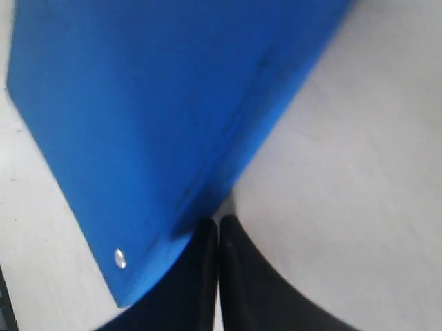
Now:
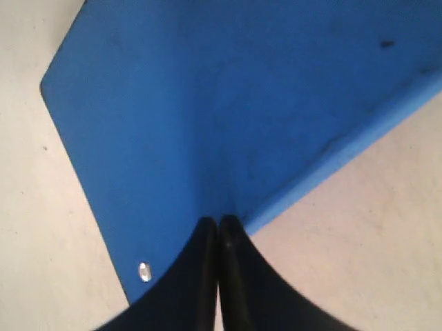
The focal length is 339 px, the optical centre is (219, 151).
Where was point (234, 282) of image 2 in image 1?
on the gripper
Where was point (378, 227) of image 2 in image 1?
[323, 155]
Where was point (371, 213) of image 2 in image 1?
[314, 139]
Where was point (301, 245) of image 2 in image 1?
[251, 190]
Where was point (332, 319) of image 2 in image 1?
on the gripper
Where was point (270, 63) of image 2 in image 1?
out of view
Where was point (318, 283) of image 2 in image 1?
[272, 229]
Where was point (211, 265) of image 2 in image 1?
on the gripper
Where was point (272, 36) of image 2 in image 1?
out of view
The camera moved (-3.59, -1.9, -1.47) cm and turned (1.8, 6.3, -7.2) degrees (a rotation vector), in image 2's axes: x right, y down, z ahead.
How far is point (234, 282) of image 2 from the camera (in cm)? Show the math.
Match in image 1: it moves with the camera, so can't triangulate
Depth: about 7.9 cm
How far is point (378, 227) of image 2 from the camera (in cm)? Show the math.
Match in image 1: (323, 155)
Lens distortion: small
Corrected for the turn = (323, 155) rotated by (-1.8, -6.3, 7.2) degrees = (282, 176)
Disparity in x = 282 - 378 = -96 px
Pixels from centre = 282 - 219 = 63 px
Depth = (focal length * move right - pixels from centre * move ahead) / disparity = (339 * (-3.59) - 63 * (-1.47)) / (-96) = (-1217.01 - (-92.61)) / (-96) = -1124.4 / (-96) = 11.7 cm
